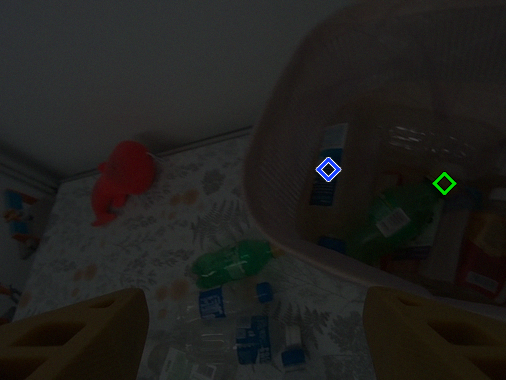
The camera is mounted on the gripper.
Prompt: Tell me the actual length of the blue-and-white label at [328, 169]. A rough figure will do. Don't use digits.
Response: Four inches.

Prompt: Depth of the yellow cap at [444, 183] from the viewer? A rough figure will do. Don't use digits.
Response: Thirteen inches.

